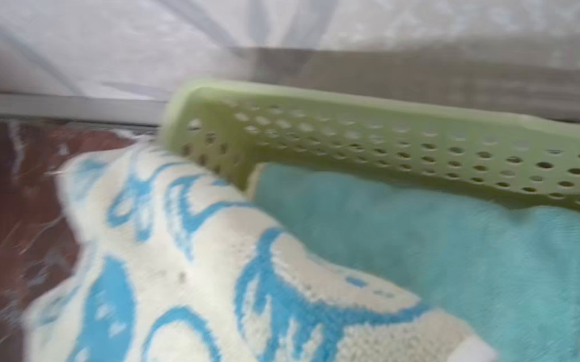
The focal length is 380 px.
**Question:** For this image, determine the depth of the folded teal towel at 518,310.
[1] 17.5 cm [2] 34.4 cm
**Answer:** [1]

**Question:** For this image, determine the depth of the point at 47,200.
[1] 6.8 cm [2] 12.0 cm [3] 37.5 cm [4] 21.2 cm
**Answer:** [3]

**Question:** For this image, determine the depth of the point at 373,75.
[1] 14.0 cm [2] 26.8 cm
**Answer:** [2]

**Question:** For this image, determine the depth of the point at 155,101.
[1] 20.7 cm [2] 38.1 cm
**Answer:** [2]

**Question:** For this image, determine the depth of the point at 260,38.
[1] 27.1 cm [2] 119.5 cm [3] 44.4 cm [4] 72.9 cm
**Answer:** [1]

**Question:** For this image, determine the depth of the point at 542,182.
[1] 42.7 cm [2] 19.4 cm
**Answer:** [2]

